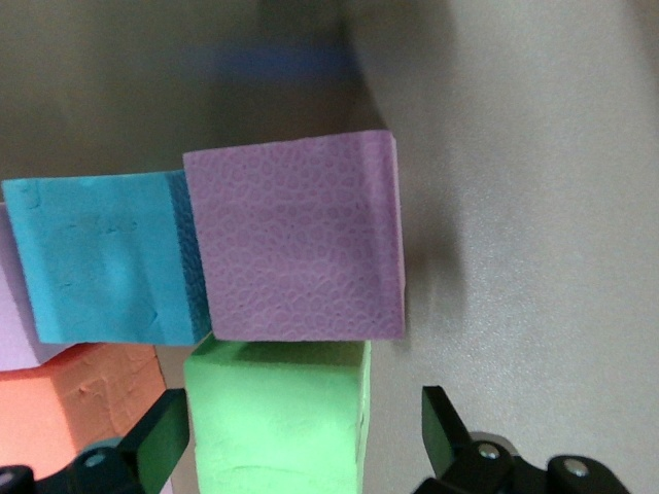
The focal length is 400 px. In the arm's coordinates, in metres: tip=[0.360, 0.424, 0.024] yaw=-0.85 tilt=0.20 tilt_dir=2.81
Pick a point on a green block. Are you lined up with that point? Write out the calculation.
Green block: pixel (278, 418)
Spot straight below the gripper: (305, 393)
Gap right in the picture ≈ -0.002 m
Gap up in the picture ≈ 0.011 m, ignoring height (the point only appears below the landing spot because of the viewpoint)
Picture right, in the arm's axes = (cos(yaw), sin(yaw)) = (cos(-0.85), sin(-0.85)) = (0.660, -0.751)
Picture up, in the arm's axes = (-sin(yaw), cos(yaw)) = (0.751, 0.660)
Move = gap right * picture right + gap up * picture up = -0.002 * (0.660, -0.751) + 0.011 * (0.751, 0.660) = (0.007, 0.009) m
Goal = tip + move = (0.360, 0.424) + (0.007, 0.009) = (0.367, 0.433) m
Distance to move = sqrt(0.007^2 + 0.009^2) = 0.011 m
Lined up (within 0.02 m)? 0.011 < 0.02, so yes
